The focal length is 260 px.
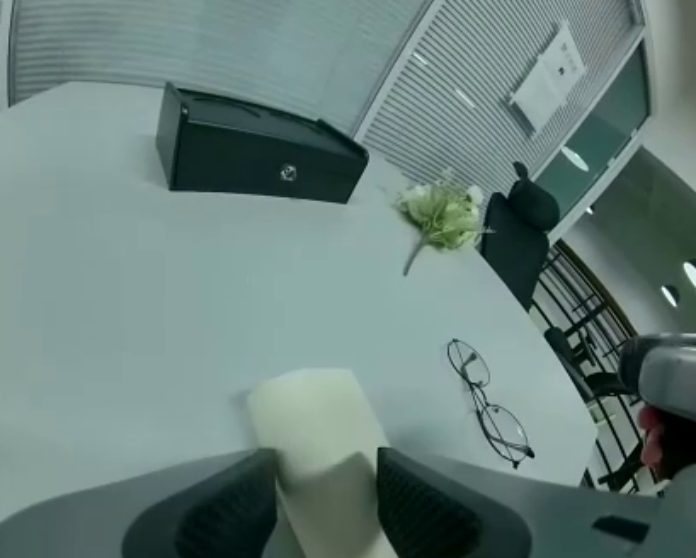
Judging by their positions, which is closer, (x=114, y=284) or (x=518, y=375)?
(x=114, y=284)

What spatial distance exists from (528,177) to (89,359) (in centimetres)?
114.3

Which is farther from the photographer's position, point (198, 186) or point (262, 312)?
point (198, 186)

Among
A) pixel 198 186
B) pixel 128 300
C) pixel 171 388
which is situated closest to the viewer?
pixel 171 388

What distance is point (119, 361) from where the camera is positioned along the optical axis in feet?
0.325

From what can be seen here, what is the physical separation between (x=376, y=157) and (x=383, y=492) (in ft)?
3.157

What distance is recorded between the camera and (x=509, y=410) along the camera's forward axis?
22.4cm

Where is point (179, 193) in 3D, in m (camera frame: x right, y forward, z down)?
(-0.162, 0.224, -0.090)

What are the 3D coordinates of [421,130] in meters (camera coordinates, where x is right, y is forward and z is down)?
(0.288, 0.966, -0.591)

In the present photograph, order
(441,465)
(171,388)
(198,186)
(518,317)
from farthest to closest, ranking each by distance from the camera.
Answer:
(518,317) > (198,186) > (171,388) > (441,465)

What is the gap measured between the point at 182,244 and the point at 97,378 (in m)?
0.119

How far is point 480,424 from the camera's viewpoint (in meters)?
0.188

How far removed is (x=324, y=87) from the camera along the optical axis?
29.37 inches

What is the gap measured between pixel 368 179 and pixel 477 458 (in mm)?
557

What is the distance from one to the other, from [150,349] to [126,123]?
0.418m

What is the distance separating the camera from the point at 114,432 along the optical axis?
7.5cm

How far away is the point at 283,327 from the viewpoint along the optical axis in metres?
0.168

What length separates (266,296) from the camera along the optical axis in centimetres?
18.2

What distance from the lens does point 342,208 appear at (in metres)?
0.376

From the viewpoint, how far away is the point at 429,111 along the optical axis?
0.921 m

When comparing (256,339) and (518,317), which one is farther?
(518,317)

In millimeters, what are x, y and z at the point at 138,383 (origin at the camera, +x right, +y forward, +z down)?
(-104, 97, 48)

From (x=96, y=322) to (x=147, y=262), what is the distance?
57 millimetres
